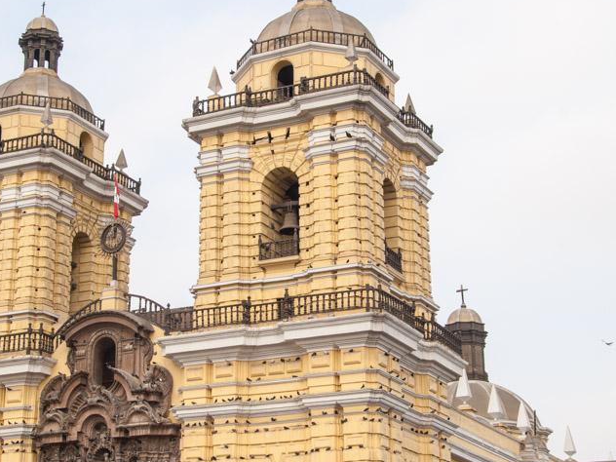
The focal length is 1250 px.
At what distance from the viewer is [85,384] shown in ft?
122

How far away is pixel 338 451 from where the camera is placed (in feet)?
107

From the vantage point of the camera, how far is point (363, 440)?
32.3 m

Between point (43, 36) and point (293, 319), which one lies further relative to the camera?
point (43, 36)

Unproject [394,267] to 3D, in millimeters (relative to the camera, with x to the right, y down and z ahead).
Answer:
(2523, 1069, 36808)

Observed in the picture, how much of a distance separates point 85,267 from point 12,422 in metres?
6.93

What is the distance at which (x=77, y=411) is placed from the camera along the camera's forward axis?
37.1 metres

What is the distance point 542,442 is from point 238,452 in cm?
1915

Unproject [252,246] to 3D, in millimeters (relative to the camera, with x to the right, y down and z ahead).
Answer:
(-1588, 435, 36167)

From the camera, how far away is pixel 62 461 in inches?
1455

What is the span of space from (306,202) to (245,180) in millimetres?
2099

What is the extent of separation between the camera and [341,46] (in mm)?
37756

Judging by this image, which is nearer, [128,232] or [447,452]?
[447,452]

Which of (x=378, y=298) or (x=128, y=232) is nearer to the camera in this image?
(x=378, y=298)

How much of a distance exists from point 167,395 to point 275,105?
354 inches

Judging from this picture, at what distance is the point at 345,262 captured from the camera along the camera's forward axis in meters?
34.3

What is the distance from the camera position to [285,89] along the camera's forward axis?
3742cm

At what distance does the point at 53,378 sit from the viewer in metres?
37.8

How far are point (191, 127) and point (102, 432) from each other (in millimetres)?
9419

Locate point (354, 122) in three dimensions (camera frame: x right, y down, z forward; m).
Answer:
(1.31, -3.08, 35.60)

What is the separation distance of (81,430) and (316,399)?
8.06m
